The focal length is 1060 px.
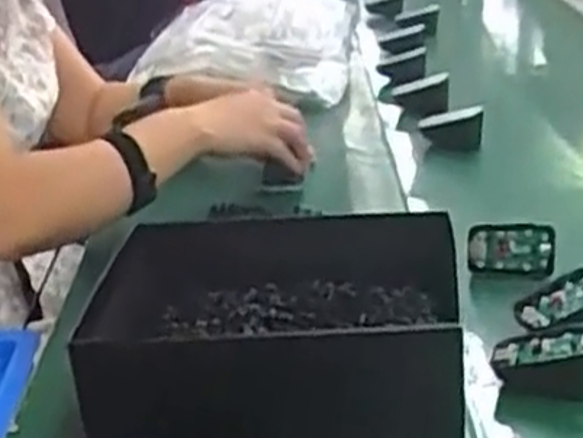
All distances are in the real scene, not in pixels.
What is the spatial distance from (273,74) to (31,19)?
342 millimetres

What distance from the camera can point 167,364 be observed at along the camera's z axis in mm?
625

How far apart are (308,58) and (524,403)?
30.73 inches

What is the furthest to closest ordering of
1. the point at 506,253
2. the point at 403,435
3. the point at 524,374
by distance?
the point at 506,253 > the point at 524,374 > the point at 403,435

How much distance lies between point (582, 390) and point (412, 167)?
59.2cm

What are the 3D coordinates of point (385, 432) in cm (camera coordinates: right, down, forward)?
(5.5, 12.6, 61.8)

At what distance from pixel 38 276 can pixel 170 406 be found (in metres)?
0.535

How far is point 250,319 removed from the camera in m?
0.745

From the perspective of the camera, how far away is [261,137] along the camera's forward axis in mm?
1024

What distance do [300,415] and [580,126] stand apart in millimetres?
1177

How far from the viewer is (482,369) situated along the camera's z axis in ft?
2.303

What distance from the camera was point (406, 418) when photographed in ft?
2.016

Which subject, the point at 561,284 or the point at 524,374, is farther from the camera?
the point at 561,284

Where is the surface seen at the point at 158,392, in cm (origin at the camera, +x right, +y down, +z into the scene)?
(-7.8, 10.1, 61.5)

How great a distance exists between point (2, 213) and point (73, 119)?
41.2 centimetres

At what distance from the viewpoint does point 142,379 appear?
0.625 m

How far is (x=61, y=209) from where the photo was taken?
0.911m

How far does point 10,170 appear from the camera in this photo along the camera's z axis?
2.948ft

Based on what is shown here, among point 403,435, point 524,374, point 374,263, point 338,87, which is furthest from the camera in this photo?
point 338,87

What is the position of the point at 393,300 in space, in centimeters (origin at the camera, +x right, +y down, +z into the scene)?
(7.1, 5.7, 73.0)

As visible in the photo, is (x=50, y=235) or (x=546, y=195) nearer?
(x=50, y=235)

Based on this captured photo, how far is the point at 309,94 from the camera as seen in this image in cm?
138.7

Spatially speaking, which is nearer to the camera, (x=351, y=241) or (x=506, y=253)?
(x=351, y=241)
